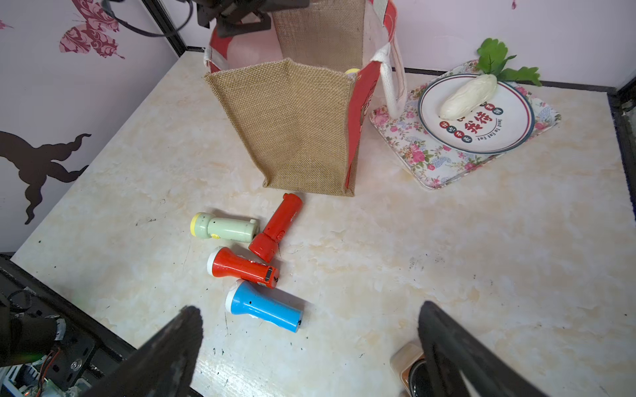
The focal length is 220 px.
The white radish would end up on which side, left or right, if the picture were turned through 180°?
left
Would shoving the white radish rightward bring it closer to the middle of the picture?
no
If the white plate at (498, 126) swapped spots with whatever lies at the centre of the frame, would the white plate at (498, 126) head left or right?
left
